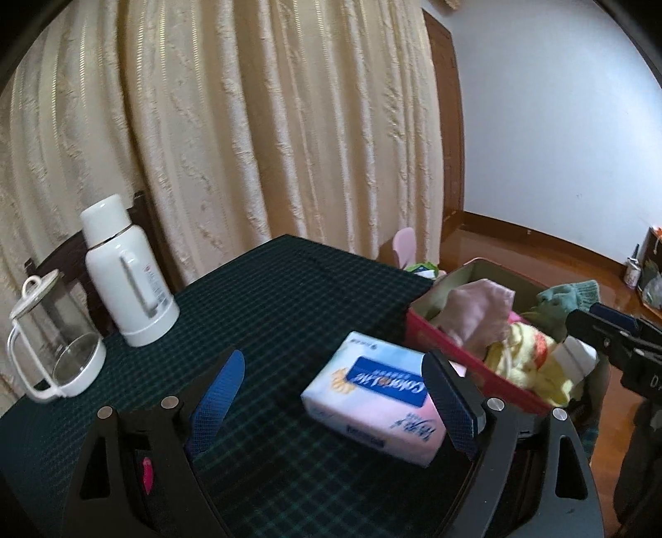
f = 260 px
Find the distance between point (548, 231) and the camera. (Unit: cm)
The depth is 175.0 centimetres.

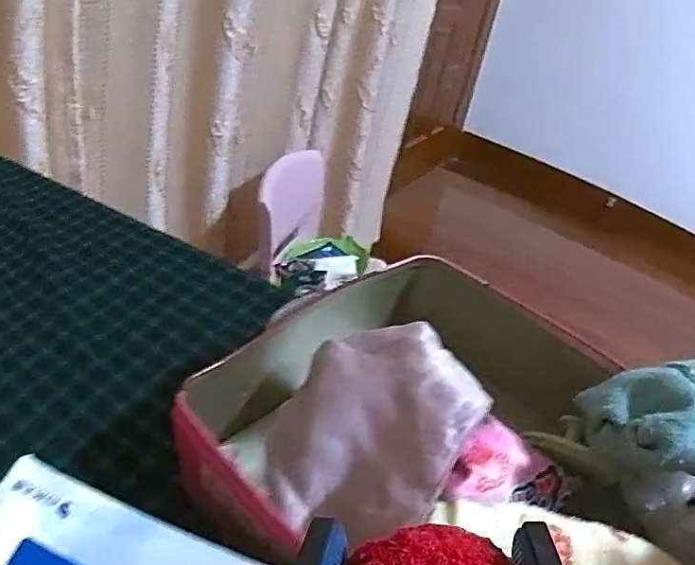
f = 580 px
Find the distance between point (475, 464) and the camera. (Unit: cm)
The depth is 21.9 centimetres.

